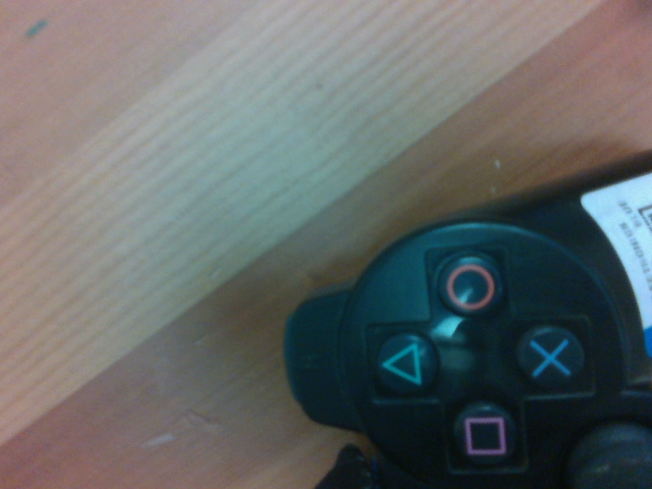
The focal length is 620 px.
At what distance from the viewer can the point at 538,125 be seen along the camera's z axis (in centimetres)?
12.9

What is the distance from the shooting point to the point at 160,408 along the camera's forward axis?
0.14 m

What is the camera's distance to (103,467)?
5.69 inches

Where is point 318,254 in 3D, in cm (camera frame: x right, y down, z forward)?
(-0.2, 0.4, 13.5)

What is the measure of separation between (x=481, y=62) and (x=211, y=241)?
0.07 m

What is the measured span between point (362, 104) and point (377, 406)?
0.203 feet

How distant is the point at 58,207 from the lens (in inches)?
5.39

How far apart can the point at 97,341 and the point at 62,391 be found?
0.01 meters

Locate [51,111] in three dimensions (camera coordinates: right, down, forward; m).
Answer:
(-0.059, -0.027, 0.134)

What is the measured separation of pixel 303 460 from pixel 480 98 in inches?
3.51

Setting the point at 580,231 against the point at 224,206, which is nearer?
the point at 580,231

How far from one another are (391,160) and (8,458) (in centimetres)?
11.2

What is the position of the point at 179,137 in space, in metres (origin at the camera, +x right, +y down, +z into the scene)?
(-0.031, -0.021, 0.132)

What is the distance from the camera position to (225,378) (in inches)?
5.53

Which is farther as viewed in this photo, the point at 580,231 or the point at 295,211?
the point at 295,211

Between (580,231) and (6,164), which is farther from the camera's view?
(6,164)

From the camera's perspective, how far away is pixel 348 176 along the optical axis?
13.2 centimetres

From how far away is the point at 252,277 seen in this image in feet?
0.45

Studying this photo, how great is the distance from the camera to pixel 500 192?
0.427 ft

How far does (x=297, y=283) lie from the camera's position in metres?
0.14

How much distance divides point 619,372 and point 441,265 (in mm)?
30
